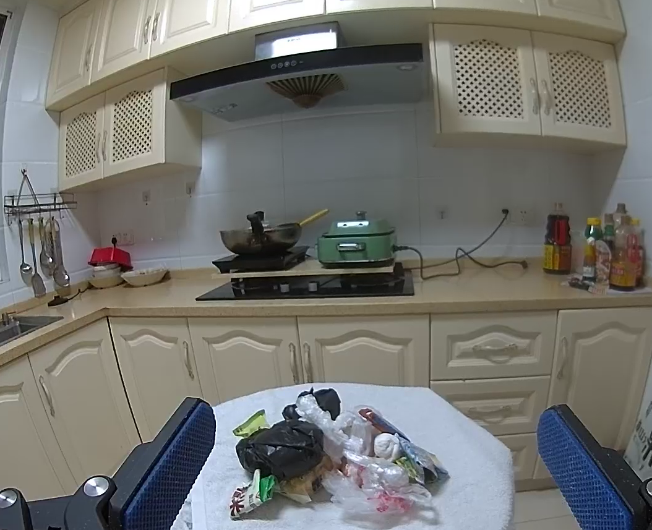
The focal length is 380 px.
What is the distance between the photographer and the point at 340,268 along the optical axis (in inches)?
47.98

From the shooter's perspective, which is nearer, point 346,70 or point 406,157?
point 346,70

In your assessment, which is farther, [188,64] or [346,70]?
[188,64]

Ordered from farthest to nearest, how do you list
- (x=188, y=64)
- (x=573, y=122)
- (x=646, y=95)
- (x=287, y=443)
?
(x=188, y=64) → (x=573, y=122) → (x=646, y=95) → (x=287, y=443)

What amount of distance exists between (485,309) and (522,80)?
0.81 metres

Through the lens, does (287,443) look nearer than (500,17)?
Yes

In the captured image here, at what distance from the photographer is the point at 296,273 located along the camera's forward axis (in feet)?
4.04

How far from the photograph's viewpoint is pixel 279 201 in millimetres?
1656

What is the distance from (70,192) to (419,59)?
1.65 m

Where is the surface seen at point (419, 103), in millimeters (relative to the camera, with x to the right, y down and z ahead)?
(372, -680, 1480)

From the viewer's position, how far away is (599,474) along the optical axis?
0.07 m

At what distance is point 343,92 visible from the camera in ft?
4.43

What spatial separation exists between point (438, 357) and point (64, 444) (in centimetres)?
126.9

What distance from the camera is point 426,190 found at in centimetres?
153.6

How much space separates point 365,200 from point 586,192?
0.98 metres

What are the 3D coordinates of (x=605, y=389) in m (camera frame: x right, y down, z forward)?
(0.917, 0.406, 0.980)

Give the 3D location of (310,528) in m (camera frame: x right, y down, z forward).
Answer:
(-0.027, 0.312, 0.383)

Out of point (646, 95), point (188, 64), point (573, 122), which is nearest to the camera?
point (646, 95)

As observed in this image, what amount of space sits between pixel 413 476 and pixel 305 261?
100.3 cm

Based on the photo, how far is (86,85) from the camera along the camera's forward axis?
1.30 m

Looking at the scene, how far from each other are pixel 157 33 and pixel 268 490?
154.1 cm

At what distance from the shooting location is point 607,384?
976 millimetres

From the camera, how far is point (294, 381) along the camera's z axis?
3.833 ft
